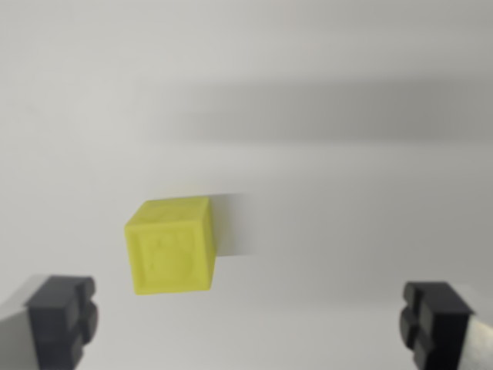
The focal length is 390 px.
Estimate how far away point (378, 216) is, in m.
0.321
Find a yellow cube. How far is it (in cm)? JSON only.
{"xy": [168, 234], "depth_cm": 27.4}
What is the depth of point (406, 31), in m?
0.282
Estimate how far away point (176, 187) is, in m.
0.314
